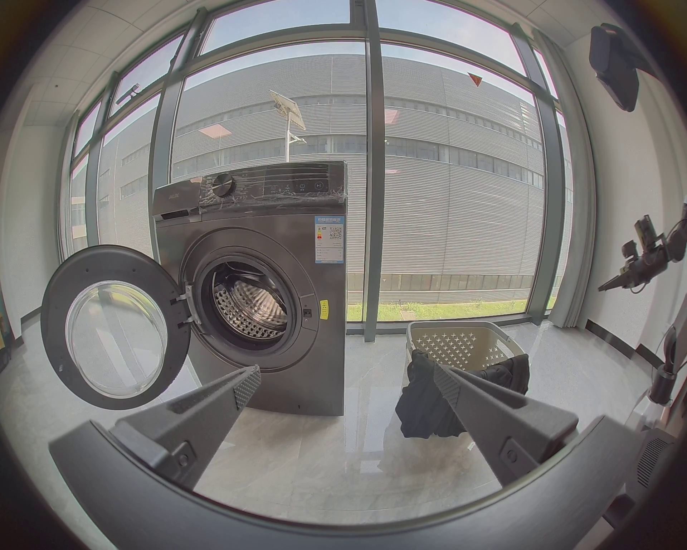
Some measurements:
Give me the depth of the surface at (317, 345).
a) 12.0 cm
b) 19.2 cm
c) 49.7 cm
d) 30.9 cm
c
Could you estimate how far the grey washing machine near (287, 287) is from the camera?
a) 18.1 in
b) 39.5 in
a
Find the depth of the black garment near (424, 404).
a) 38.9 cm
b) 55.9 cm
a
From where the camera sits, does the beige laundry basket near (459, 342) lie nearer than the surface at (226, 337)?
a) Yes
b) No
b
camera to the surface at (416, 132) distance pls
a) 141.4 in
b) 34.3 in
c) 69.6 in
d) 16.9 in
b
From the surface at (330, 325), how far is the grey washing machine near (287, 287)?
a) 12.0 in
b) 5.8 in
b
